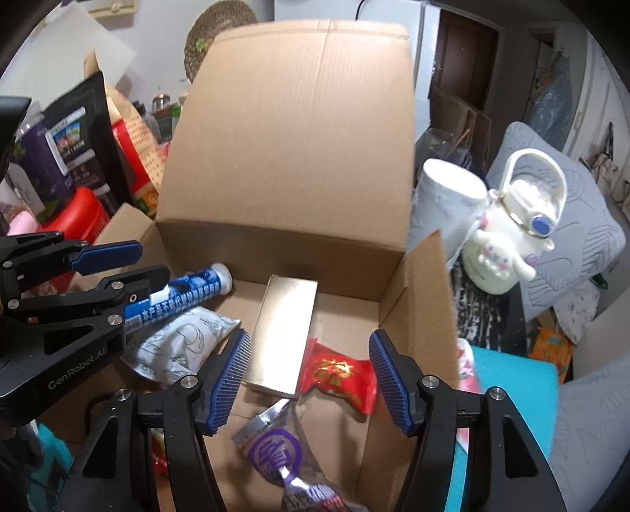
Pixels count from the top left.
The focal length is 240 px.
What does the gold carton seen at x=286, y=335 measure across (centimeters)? The estimated width of the gold carton seen at x=286, y=335 is 4.5 cm.
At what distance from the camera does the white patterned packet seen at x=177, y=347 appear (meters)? The white patterned packet seen at x=177, y=347 lies at roughly 0.164 m from the camera.
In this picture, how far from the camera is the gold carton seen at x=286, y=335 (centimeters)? Along the camera's viewing axis, the gold carton seen at x=286, y=335 is 18.6 cm out.
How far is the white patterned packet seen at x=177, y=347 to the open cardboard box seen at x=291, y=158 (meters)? From the white patterned packet seen at x=177, y=347 to the open cardboard box seen at x=291, y=158 it is 0.175 m.
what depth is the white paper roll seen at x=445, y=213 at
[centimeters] The distance between the lens and the white paper roll seen at x=445, y=213 is 21.5 cm.
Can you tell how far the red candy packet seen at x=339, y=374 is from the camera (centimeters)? In camera coordinates, the red candy packet seen at x=339, y=374 has a depth of 17.4 cm.
